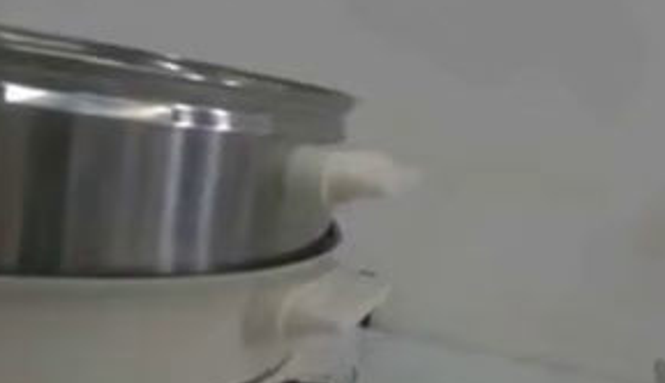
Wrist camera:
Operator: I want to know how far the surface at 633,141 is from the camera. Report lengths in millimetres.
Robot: The surface at 633,141 sits about 634 mm away.
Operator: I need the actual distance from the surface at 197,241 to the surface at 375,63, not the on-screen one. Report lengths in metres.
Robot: About 0.437 m, straight-line.
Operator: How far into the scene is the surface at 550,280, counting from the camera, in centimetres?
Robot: Looks like 67.3 cm.
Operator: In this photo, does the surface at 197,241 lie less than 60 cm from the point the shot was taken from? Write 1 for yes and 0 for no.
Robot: 1
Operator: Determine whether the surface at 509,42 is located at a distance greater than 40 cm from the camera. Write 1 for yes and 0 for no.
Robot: 1
